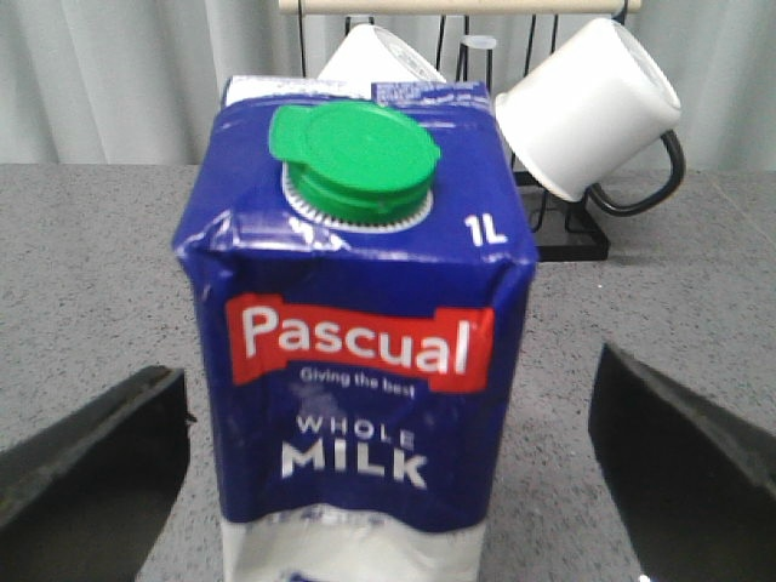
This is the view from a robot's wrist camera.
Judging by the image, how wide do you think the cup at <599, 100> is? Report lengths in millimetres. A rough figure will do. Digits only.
105
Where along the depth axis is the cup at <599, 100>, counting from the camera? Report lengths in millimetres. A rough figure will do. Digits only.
360
